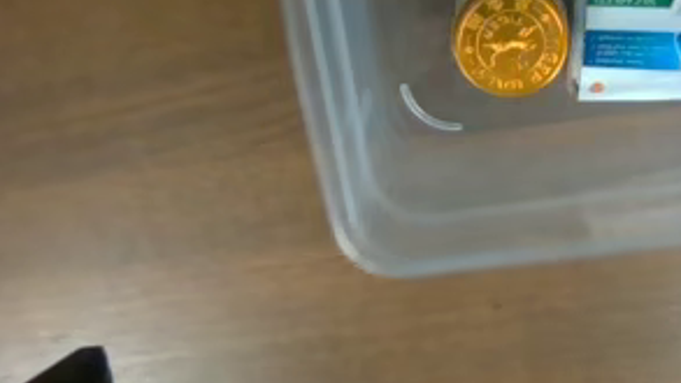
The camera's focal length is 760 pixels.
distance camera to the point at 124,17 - 33 cm
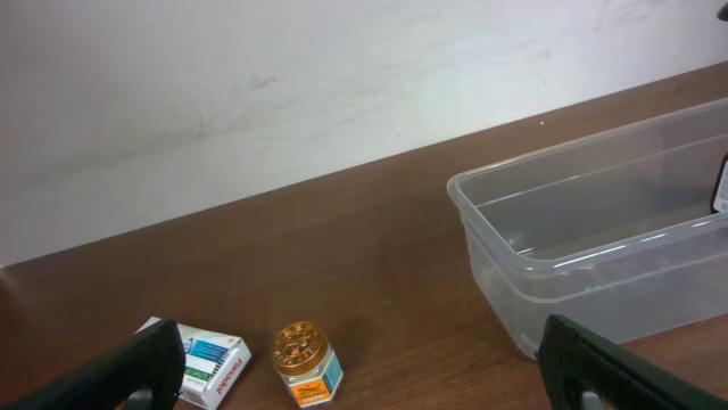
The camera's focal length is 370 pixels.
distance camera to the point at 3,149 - 53 cm
